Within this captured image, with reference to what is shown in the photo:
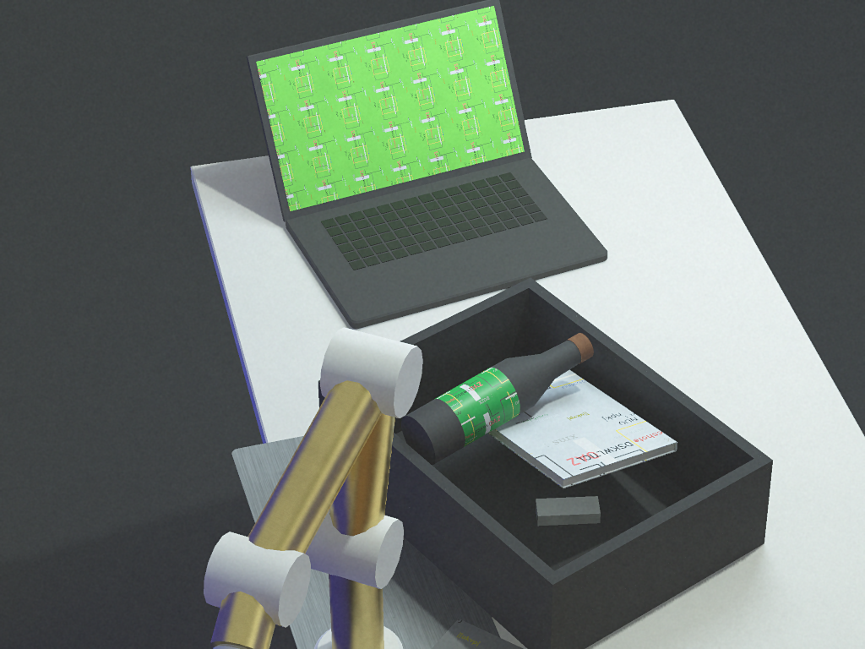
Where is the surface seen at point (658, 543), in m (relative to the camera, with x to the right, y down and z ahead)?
(0.231, 0.224, 2.514)

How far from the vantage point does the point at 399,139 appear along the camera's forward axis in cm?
313.8

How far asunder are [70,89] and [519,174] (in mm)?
1900

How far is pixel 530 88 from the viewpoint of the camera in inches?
190.89

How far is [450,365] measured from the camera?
2.788 metres

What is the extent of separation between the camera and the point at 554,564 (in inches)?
103.17

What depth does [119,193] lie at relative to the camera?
4579 mm

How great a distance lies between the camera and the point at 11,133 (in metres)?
4.741

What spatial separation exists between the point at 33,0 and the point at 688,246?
242.9 cm

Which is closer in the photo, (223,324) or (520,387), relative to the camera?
(520,387)

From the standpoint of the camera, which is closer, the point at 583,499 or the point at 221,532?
the point at 583,499

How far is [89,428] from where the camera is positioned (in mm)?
4057

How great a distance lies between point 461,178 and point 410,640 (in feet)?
2.670

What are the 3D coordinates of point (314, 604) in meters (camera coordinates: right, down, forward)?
(-0.124, 0.294, 2.580)

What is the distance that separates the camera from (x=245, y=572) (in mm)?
2217

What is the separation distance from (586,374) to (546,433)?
0.159 metres

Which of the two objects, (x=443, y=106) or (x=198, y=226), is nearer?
(x=443, y=106)
